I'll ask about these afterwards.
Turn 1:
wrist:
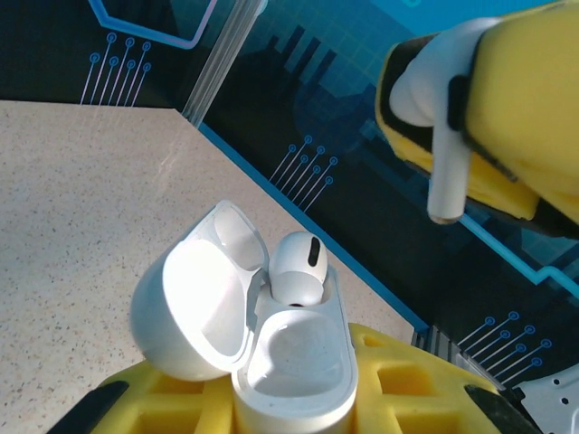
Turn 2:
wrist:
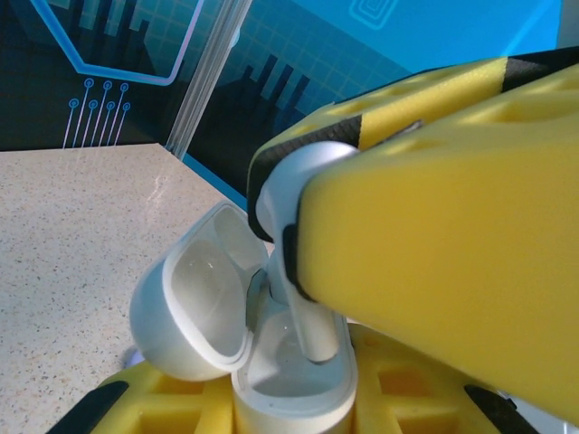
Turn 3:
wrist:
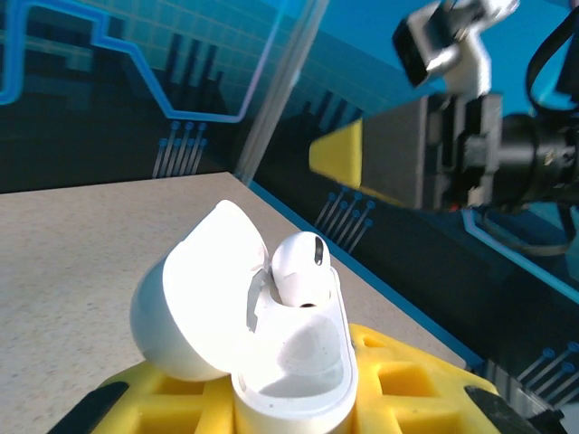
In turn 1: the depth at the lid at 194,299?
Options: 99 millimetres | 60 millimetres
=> 60 millimetres
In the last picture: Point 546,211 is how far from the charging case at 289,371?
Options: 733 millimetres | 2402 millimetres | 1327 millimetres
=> 733 millimetres
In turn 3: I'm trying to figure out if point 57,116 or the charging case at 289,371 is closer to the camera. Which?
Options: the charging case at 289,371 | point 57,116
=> the charging case at 289,371
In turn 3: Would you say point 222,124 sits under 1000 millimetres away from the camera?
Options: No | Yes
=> Yes
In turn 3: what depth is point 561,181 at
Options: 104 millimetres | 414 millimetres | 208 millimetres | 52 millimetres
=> 208 millimetres
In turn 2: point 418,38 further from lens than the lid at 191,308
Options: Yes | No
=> Yes
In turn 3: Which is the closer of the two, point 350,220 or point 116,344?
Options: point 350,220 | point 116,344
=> point 116,344
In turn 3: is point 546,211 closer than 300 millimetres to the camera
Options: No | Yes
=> No
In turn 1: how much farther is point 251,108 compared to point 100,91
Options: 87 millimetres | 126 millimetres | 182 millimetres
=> 182 millimetres
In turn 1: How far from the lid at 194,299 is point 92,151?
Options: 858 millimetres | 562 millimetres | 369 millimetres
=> 562 millimetres
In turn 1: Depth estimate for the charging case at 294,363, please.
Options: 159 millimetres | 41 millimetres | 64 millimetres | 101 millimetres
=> 64 millimetres
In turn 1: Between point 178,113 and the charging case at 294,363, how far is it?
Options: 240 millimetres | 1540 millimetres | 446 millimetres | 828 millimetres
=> 828 millimetres
